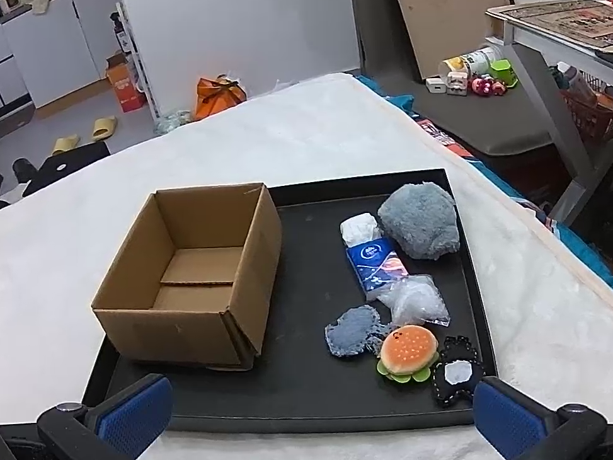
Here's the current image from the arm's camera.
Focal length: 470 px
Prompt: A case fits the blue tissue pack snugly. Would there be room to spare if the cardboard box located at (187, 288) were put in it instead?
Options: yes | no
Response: no

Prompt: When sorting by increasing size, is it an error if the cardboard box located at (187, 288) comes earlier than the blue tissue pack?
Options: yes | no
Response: yes

